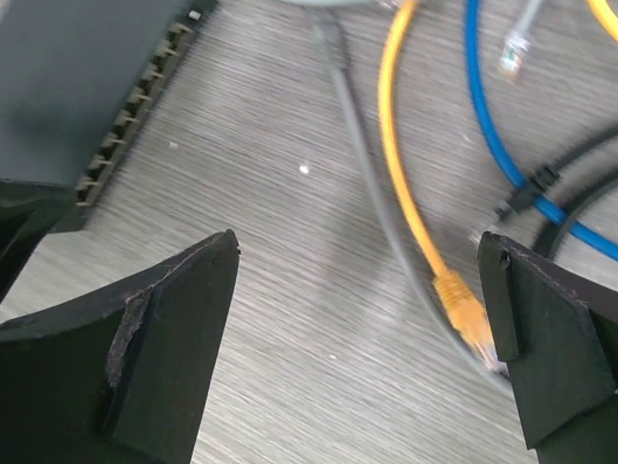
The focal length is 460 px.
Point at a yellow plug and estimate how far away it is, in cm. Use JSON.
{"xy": [466, 314], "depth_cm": 19.0}
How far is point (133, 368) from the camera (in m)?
0.086
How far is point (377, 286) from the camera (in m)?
0.225
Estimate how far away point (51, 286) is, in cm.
27.8
